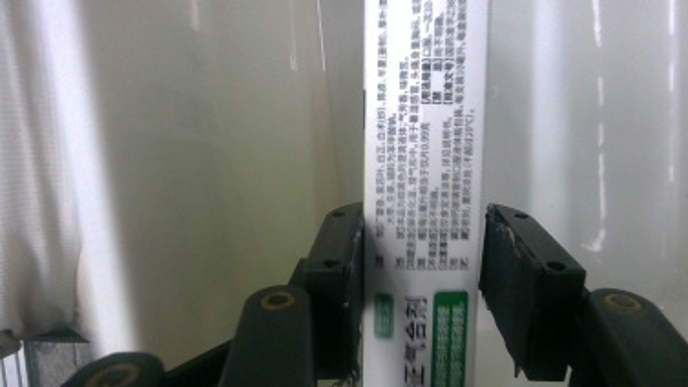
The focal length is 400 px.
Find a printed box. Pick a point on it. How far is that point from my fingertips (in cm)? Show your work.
Where the fingertips would meet: pixel (417, 249), depth ≈ 11.2 cm
Printed box: pixel (424, 110), depth ≈ 8.6 cm
Forward = object depth - fingertip depth = 8.6 - 11.2 = -2.6 cm
Right of the fingertips ≈ -0.1 cm
Down from the fingertips ≈ -3.2 cm
Straight-line distance = √(forward² + right² + down²) = √((-2.6)² + (-0.1)² + (-3.2)²) = 4.1 cm
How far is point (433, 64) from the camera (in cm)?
8.4
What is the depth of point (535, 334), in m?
0.08
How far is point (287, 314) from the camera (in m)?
0.07
